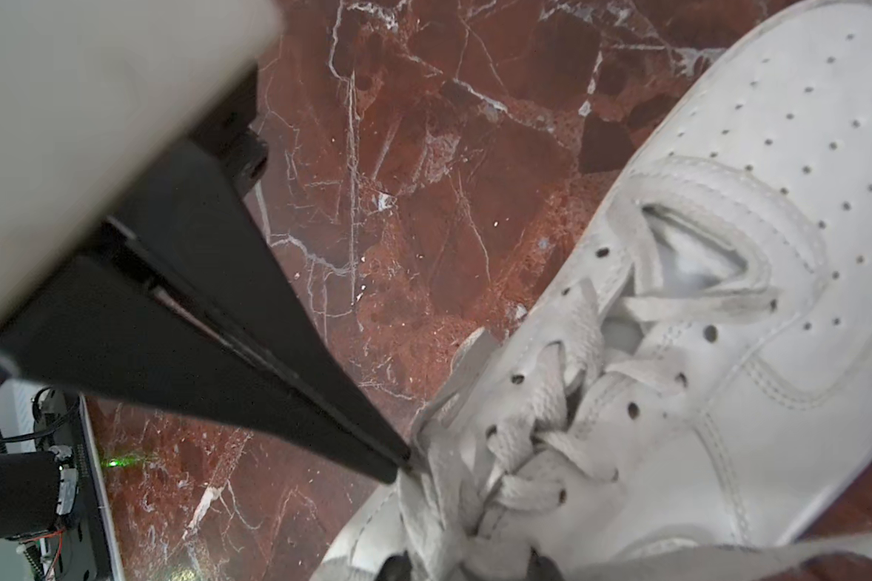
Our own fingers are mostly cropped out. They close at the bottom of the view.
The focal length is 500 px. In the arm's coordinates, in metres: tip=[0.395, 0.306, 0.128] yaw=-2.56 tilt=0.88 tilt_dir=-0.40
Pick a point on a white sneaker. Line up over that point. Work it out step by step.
White sneaker: at (719, 361)
Spot straight below the gripper: (491, 562)
Error right in the image ≈ 0.042 m
Error up in the image ≈ 0.040 m
Image right, in the arm's axes = (cos(yaw), sin(yaw)) = (cos(-2.56), sin(-2.56)) = (-0.836, -0.549)
Image up, in the arm's axes = (-sin(yaw), cos(yaw)) = (0.549, -0.836)
Move = error right * image right + error up * image up = 0.042 * (-0.836, -0.549) + 0.040 * (0.549, -0.836) = (-0.013, -0.056) m
New position = tip + move = (0.395, 0.306) + (-0.013, -0.056) = (0.382, 0.250) m
Distance to move = sqrt((-0.013)^2 + (-0.056)^2) = 0.057 m
Lined up before the move (within 0.02 m)? 0.057 >= 0.02, so no
